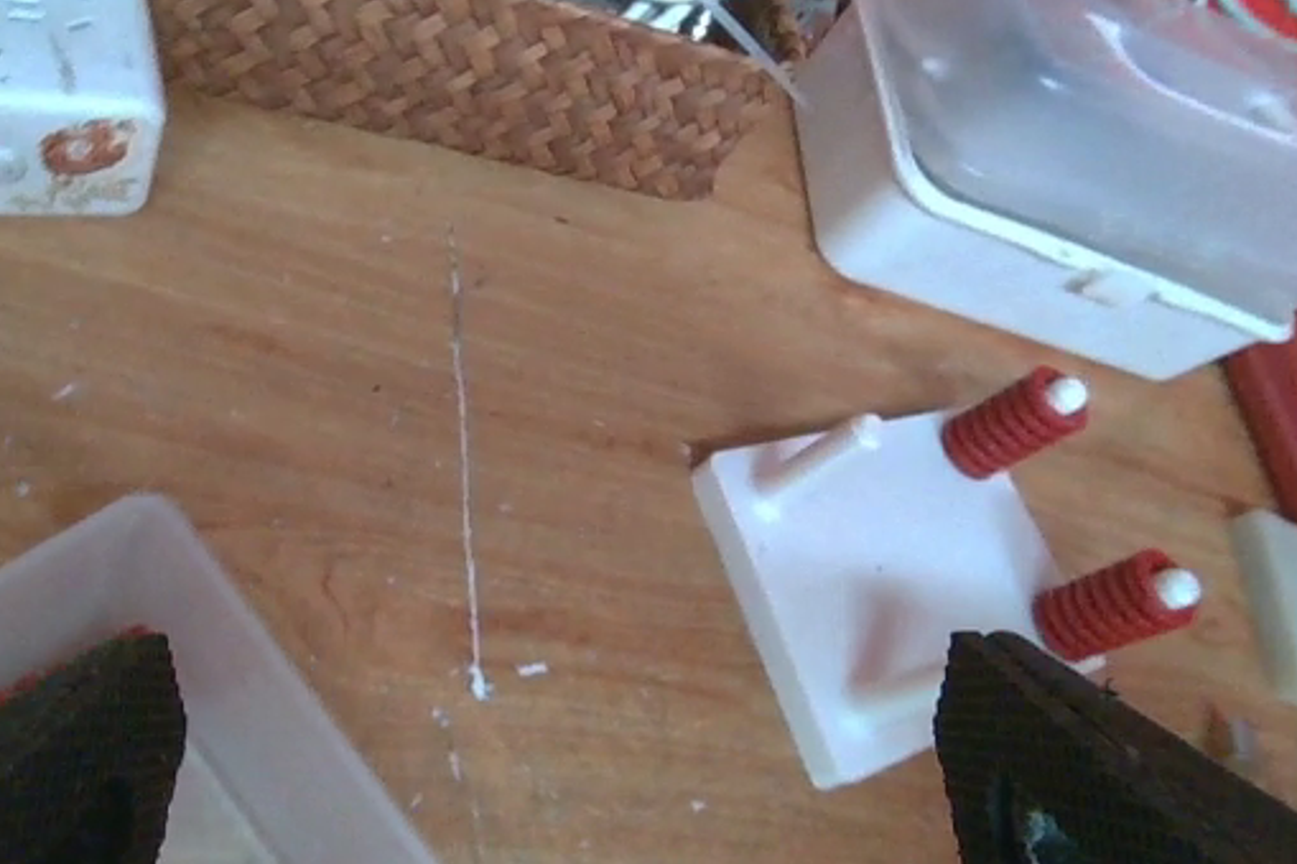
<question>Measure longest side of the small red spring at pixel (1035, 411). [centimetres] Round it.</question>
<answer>I'd put the small red spring at pixel (1035, 411) at 6 cm.</answer>
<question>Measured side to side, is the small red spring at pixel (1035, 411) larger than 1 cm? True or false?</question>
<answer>true</answer>
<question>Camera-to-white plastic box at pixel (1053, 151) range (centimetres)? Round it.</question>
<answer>Around 41 cm.</answer>
